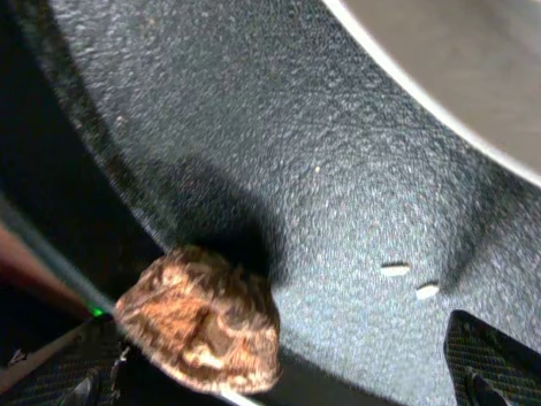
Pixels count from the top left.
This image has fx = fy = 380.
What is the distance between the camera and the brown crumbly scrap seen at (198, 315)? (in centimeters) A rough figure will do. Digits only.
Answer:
10
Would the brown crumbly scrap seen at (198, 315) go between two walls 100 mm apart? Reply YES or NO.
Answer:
YES
